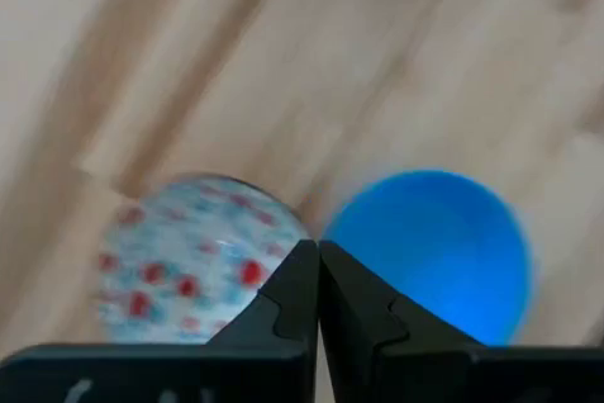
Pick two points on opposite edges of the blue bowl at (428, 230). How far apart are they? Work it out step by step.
True size ≈ 12.0 cm
Opposite edges: (367, 190), (528, 295)
Size in pixels = √((528 − 367)² + (295 − 190)²) = 192 px
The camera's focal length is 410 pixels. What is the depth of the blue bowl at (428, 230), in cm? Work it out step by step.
Depth = focal length × true size / size in pixels = 410 × 12.0 / 192 = 25.6 cm
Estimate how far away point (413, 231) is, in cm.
26.4
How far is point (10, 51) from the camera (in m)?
0.26
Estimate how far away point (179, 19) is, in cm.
27.2
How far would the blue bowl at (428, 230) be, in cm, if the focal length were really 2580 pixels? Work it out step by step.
Depth = focal length × true size / size in pixels = 2580 × 12.0 / 192 = 161.2 cm
